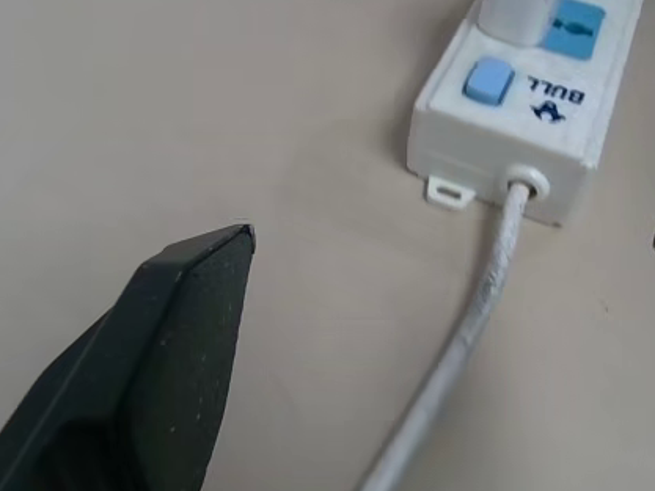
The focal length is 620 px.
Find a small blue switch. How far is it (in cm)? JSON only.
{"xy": [486, 82], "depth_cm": 18.0}
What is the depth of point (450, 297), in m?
0.181
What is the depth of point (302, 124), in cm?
21.7
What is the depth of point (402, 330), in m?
0.174
